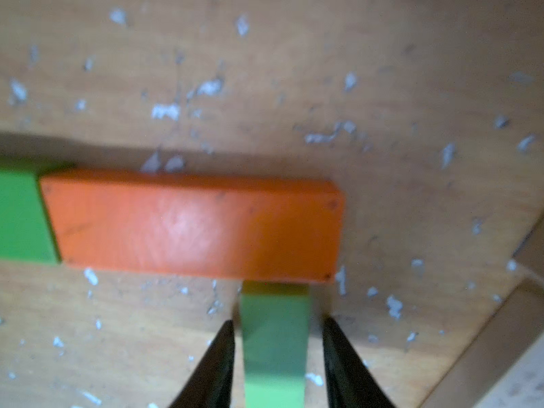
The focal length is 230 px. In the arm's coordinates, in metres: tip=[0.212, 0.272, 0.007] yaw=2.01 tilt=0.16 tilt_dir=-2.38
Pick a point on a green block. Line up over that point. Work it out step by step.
Green block: at (273, 353)
Where the gripper would land: (275, 332)
Gap right in the picture ≈ 0.000 m
Gap up in the picture ≈ -0.001 m
Picture right, in the arm's axes = (cos(yaw), sin(yaw)) = (cos(2.01), sin(2.01)) = (-0.425, 0.905)
Picture up, in the arm's axes = (-sin(yaw), cos(yaw)) = (-0.905, -0.425)
Move = gap right × picture right + gap up × picture up = 0.000 × (-0.425, 0.905) + (-0.001) × (-0.905, -0.425) = (0.001, 0.000) m
New position = tip + move = (0.212, 0.272) + (0.001, 0.000) = (0.213, 0.272) m
Distance to move = √(0.001² + 0.000²) = 0.001 m
Lined up to begin with (within 0.02 m)? 0.001 < 0.02, so yes
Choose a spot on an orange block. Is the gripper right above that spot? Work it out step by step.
Orange block: at (190, 226)
Where the gripper would land: (275, 332)
Gap right in the picture ≈ -0.026 m
Gap up in the picture ≈ 0.049 m
Picture right, in the arm's axes = (cos(yaw), sin(yaw)) = (cos(2.01), sin(2.01)) = (-0.425, 0.905)
Picture up, in the arm's axes = (-sin(yaw), cos(yaw)) = (-0.905, -0.425)
Move = gap right × picture right + gap up × picture up = -0.026 × (-0.425, 0.905) + 0.049 × (-0.905, -0.425) = (-0.033, -0.044) m
New position = tip + move = (0.212, 0.272) + (-0.033, -0.044) = (0.179, 0.228) m
Distance to move = √((-0.033)² + (-0.044)²) = 0.055 m
Lined up (within 0.02 m)? 0.055 ≥ 0.02, so no
